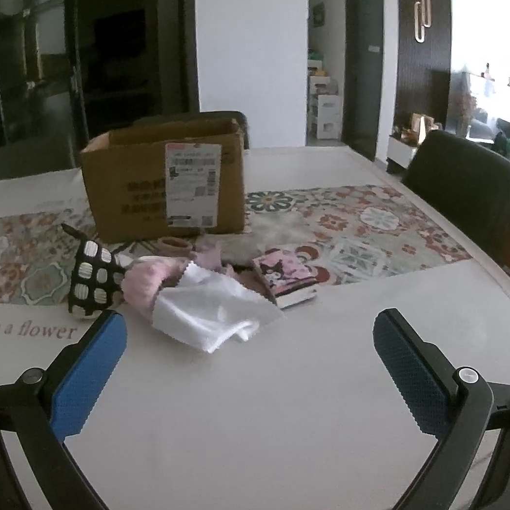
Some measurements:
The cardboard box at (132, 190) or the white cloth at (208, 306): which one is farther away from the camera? The cardboard box.
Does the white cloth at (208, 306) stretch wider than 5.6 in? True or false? False.
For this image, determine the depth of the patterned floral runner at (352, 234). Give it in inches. Around 18.0 in.
